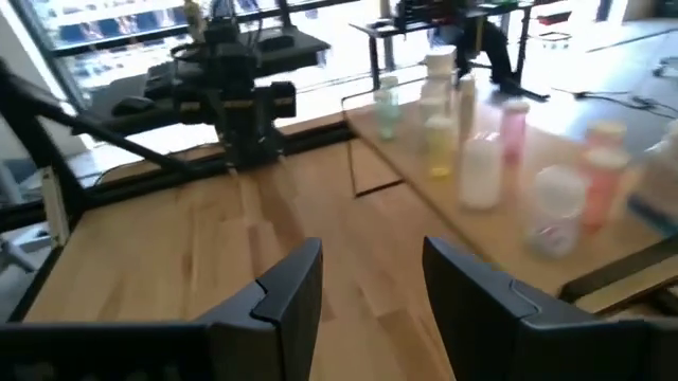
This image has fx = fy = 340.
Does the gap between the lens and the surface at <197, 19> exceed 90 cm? No.
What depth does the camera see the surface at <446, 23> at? Roughly 239.9 cm.
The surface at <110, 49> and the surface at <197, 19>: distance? Roughly 328.3 cm.
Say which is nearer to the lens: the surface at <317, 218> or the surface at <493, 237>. The surface at <493, 237>.
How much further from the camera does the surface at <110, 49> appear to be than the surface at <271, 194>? Roughly 242.8 cm.
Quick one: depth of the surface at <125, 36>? Roughly 304.1 cm.
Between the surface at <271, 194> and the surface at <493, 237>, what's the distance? Roughly 45.8 cm.
